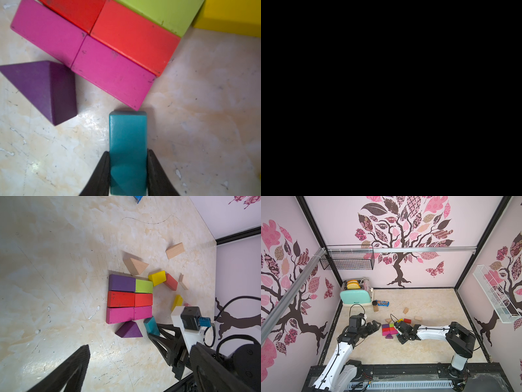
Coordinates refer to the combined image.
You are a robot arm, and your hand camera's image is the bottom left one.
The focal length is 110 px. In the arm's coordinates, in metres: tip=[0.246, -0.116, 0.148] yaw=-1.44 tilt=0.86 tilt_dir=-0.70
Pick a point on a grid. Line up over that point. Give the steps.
Grid: pixel (129, 298)
Going straight down, the gripper lands at: (88, 323)
Gap right in the picture ≈ 0.081 m
Gap up in the picture ≈ 0.043 m
Picture right, in the arm's axes = (cos(yaw), sin(yaw)) = (cos(-1.44), sin(-1.44)) = (0.130, -0.991)
Picture up, in the arm's axes = (-sin(yaw), cos(yaw)) = (0.991, 0.130)
Move = gap right * picture right + gap up * picture up = 0.081 * (0.130, -0.991) + 0.043 * (0.991, 0.130) = (0.053, -0.075) m
New position = tip + move = (0.246, -0.116) + (0.053, -0.075) = (0.299, -0.191) m
Length of the move = sqrt(0.053^2 + (-0.075)^2) = 0.092 m
Already lined up (within 0.02 m)? 0.092 >= 0.02, so no
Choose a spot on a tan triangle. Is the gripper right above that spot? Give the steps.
Tan triangle: pixel (136, 266)
Going straight down, the gripper lands at: (88, 323)
Gap right in the picture ≈ 0.085 m
Gap up in the picture ≈ 0.108 m
Picture right, in the arm's axes = (cos(yaw), sin(yaw)) = (cos(-1.44), sin(-1.44)) = (0.130, -0.991)
Picture up, in the arm's axes = (-sin(yaw), cos(yaw)) = (0.991, 0.130)
Move = gap right * picture right + gap up * picture up = 0.085 * (0.130, -0.991) + 0.108 * (0.991, 0.130) = (0.118, -0.070) m
New position = tip + move = (0.246, -0.116) + (0.118, -0.070) = (0.364, -0.186) m
Length of the move = sqrt(0.118^2 + (-0.070)^2) = 0.137 m
Lined up (within 0.02 m)? 0.137 >= 0.02, so no
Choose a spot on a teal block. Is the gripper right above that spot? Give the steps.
Teal block: pixel (151, 325)
Going straight down, the gripper lands at: (88, 323)
Gap right in the picture ≈ 0.153 m
Gap up in the picture ≈ -0.024 m
Picture right, in the arm's axes = (cos(yaw), sin(yaw)) = (cos(-1.44), sin(-1.44)) = (0.130, -0.991)
Picture up, in the arm's axes = (-sin(yaw), cos(yaw)) = (0.991, 0.130)
Move = gap right * picture right + gap up * picture up = 0.153 * (0.130, -0.991) + (-0.024) * (0.991, 0.130) = (-0.004, -0.155) m
New position = tip + move = (0.246, -0.116) + (-0.004, -0.155) = (0.242, -0.271) m
Length of the move = sqrt((-0.004)^2 + (-0.155)^2) = 0.155 m
Lined up (within 0.02 m)? 0.155 >= 0.02, so no
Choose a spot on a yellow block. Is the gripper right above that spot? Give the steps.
Yellow block: pixel (157, 278)
Going straight down, the gripper lands at: (88, 323)
Gap right in the picture ≈ 0.173 m
Gap up in the picture ≈ 0.095 m
Picture right, in the arm's axes = (cos(yaw), sin(yaw)) = (cos(-1.44), sin(-1.44)) = (0.130, -0.991)
Picture up, in the arm's axes = (-sin(yaw), cos(yaw)) = (0.991, 0.130)
Move = gap right * picture right + gap up * picture up = 0.173 * (0.130, -0.991) + 0.095 * (0.991, 0.130) = (0.117, -0.159) m
New position = tip + move = (0.246, -0.116) + (0.117, -0.159) = (0.363, -0.275) m
Length of the move = sqrt(0.117^2 + (-0.159)^2) = 0.197 m
Lined up (within 0.02 m)? 0.197 >= 0.02, so no
